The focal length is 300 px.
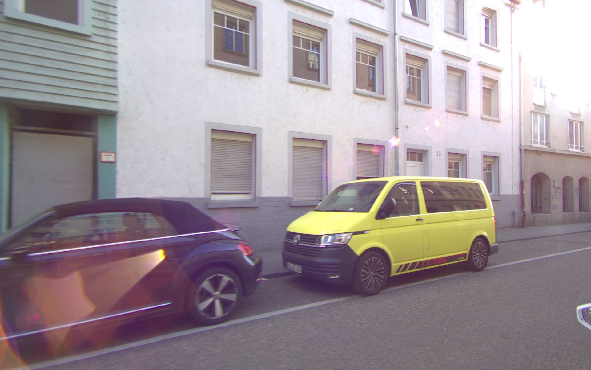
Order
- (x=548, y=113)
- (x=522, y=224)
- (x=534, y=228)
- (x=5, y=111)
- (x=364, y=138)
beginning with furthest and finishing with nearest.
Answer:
(x=548, y=113) > (x=522, y=224) > (x=534, y=228) > (x=364, y=138) > (x=5, y=111)

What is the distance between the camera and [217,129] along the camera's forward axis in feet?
23.6

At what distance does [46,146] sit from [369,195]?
6.06 m

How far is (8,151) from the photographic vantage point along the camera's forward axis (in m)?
5.49

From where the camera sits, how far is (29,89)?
5181 mm

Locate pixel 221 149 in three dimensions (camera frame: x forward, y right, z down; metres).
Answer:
(7.37, -1.85, -0.89)

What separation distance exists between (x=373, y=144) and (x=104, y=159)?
287 inches

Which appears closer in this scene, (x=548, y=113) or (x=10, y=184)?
(x=10, y=184)

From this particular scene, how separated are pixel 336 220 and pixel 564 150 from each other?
666 inches

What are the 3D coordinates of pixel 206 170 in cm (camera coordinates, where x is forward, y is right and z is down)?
(699, -211, -37)

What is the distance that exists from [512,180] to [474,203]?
9136 mm

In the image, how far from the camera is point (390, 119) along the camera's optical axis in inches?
390

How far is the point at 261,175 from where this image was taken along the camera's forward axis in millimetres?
7673

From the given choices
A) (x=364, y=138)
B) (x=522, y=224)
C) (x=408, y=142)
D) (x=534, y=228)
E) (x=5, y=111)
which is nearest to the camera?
(x=5, y=111)

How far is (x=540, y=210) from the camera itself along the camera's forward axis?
15045mm

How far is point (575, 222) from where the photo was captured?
1483 centimetres

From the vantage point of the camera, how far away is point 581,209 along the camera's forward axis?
1637 cm

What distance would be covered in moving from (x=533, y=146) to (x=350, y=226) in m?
14.1

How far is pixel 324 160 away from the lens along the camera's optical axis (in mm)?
8701

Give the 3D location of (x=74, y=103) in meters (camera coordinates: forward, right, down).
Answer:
(5.49, -4.04, -1.46)

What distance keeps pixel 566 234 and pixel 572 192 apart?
6529 millimetres

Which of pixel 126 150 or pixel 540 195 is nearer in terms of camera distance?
pixel 126 150

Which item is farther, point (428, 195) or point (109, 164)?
point (109, 164)
